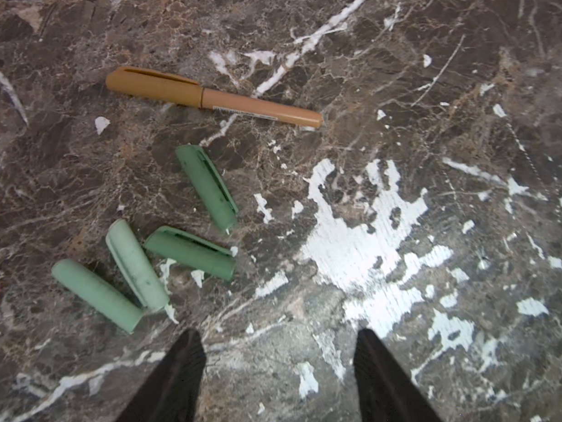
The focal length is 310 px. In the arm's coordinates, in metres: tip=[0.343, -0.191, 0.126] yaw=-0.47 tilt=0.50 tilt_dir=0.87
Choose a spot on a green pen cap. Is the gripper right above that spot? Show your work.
Green pen cap: pixel (82, 282)
Going straight down, the gripper lands at: (251, 254)
Offset right in the picture ≈ -0.101 m
Offset up in the picture ≈ -0.009 m
Picture right, in the arm's axes = (cos(yaw), sin(yaw)) = (cos(-0.47), sin(-0.47)) = (0.892, -0.453)
Picture up, in the arm's axes = (-sin(yaw), cos(yaw)) = (0.453, 0.892)
Move = offset right × picture right + offset up × picture up = -0.101 × (0.892, -0.453) + (-0.009) × (0.453, 0.892) = (-0.094, 0.038) m
New position = tip + move = (0.343, -0.191) + (-0.094, 0.038) = (0.249, -0.153) m
Length of the move = √((-0.094)² + 0.038²) = 0.101 m
Lined up (within 0.02 m)? 0.101 ≥ 0.02, so no
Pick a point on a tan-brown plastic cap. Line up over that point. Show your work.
Tan-brown plastic cap: pixel (140, 82)
Going straight down, the gripper lands at: (251, 254)
Offset right in the picture ≈ -0.069 m
Offset up in the picture ≈ 0.105 m
Picture right, in the arm's axes = (cos(yaw), sin(yaw)) = (cos(-0.47), sin(-0.47)) = (0.892, -0.453)
Picture up, in the arm's axes = (-sin(yaw), cos(yaw)) = (0.453, 0.892)
Move = offset right × picture right + offset up × picture up = -0.069 × (0.892, -0.453) + 0.105 × (0.453, 0.892) = (-0.014, 0.125) m
New position = tip + move = (0.343, -0.191) + (-0.014, 0.125) = (0.329, -0.066) m
Length of the move = √((-0.014)² + 0.125²) = 0.126 m
Lined up before the move (within 0.02 m)? 0.126 ≥ 0.02, so no
